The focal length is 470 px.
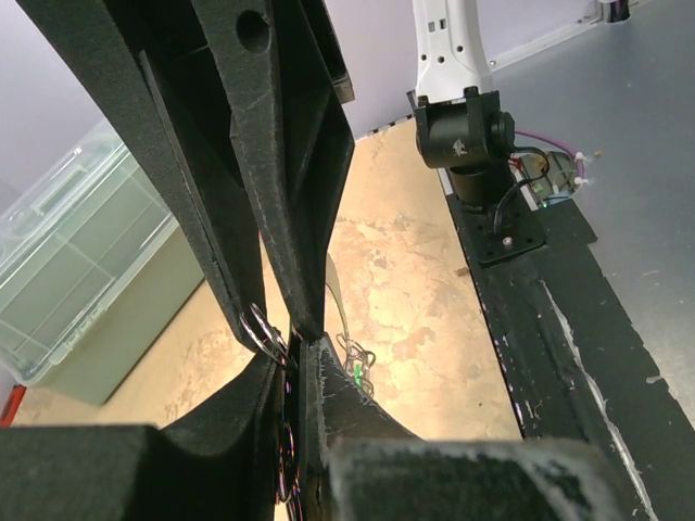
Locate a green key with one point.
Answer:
(356, 375)

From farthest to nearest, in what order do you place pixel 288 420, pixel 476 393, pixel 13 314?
1. pixel 13 314
2. pixel 476 393
3. pixel 288 420

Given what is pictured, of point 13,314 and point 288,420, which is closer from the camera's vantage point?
point 288,420

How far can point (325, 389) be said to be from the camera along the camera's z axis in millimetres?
105

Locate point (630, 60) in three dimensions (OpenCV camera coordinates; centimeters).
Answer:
(35.9, -25.5, 60.7)

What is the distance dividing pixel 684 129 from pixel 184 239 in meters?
0.603

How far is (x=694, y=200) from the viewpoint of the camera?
0.448 m

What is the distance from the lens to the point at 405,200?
2.052 ft

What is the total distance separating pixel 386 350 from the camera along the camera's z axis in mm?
491

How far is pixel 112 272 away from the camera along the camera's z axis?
0.573 meters

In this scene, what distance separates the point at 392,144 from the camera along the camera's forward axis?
2.346ft

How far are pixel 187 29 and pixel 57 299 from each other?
52.0 cm

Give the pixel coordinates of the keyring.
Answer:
(337, 302)

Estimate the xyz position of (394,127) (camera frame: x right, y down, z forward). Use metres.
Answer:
(0.074, -0.210, 0.743)

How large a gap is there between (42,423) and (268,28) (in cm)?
73.6

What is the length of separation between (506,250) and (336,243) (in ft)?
0.736

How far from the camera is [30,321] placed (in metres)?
0.516

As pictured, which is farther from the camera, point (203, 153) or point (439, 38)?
point (439, 38)

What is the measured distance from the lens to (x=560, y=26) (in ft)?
2.318
